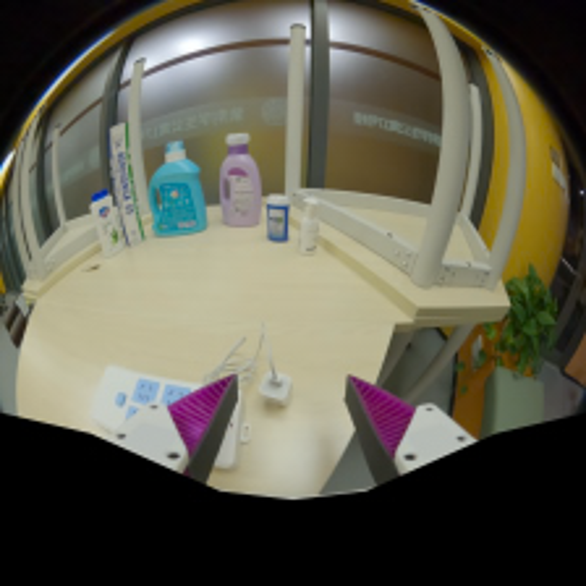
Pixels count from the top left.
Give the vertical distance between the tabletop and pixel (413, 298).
about 2.7 centimeters
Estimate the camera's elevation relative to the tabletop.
about 25.6 centimeters
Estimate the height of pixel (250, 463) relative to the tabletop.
about 0.0 centimeters
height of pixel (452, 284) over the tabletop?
about 3.2 centimeters
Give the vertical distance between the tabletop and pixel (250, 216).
about 3.4 centimeters
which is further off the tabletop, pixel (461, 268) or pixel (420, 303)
pixel (461, 268)
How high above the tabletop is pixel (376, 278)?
about 2.1 centimeters
